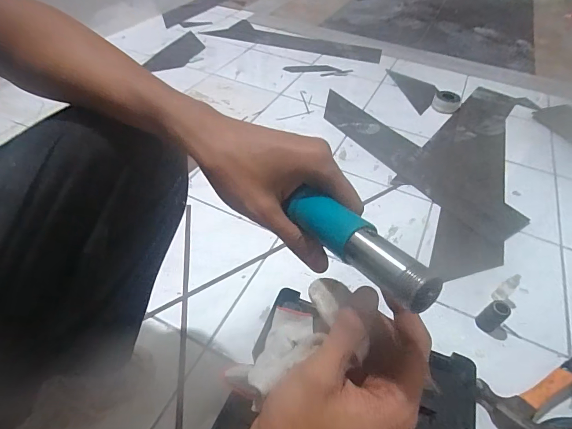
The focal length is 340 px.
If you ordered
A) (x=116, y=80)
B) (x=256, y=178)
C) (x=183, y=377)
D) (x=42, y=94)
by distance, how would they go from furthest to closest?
(x=183, y=377), (x=42, y=94), (x=116, y=80), (x=256, y=178)

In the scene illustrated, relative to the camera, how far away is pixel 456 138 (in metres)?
1.157

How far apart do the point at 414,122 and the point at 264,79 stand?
24.49 inches

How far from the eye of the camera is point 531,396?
0.564m

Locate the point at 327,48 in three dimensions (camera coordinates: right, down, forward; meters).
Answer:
(0.184, -0.752, 1.569)

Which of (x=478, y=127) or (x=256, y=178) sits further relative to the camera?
(x=478, y=127)

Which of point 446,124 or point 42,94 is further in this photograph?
point 446,124

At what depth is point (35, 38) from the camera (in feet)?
0.947

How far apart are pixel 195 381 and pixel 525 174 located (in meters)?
1.057

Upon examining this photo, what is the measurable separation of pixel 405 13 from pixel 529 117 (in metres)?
1.235

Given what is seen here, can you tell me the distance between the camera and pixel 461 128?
119.3 centimetres

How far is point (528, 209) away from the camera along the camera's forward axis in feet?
3.061

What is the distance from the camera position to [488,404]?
57.9 cm

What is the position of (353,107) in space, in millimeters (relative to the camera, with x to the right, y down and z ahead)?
(240, -383, 1244)

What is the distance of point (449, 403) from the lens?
56.5 cm

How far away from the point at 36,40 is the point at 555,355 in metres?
0.913

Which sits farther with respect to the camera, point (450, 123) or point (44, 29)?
point (450, 123)

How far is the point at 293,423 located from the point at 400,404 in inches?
2.61

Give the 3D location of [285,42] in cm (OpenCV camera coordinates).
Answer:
(-0.8, -79.0, 158.5)

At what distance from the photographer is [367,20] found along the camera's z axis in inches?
80.50

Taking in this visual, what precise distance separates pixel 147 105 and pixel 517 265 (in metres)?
0.848

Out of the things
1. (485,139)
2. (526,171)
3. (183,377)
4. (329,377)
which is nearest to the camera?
(329,377)

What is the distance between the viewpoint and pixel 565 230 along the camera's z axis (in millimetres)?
899
